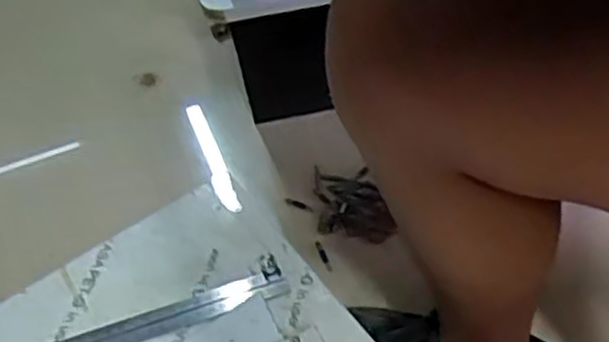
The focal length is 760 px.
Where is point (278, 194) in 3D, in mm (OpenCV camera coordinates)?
(-30, 29, 950)

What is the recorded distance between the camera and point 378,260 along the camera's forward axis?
0.90 meters

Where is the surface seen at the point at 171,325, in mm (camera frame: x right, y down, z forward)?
(-103, 124, 632)

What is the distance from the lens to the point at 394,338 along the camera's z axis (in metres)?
0.68

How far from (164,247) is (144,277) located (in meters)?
0.03

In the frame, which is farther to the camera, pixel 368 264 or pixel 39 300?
pixel 368 264

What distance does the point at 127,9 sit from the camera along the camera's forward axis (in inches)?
42.13

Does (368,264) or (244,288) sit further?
(368,264)

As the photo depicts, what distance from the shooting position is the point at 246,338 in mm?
596

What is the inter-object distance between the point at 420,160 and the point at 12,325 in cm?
39.3

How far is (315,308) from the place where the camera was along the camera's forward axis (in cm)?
63.3

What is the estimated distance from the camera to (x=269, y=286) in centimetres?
64.0

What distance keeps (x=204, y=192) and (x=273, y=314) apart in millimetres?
136

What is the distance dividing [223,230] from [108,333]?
12.2cm

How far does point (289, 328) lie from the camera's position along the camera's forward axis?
0.62m

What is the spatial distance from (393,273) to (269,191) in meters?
0.19

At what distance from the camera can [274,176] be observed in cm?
98.2

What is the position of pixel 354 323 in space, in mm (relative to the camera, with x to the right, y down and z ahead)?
(42, 125, 628)

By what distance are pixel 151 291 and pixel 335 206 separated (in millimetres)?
320

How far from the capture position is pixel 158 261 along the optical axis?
67.2cm
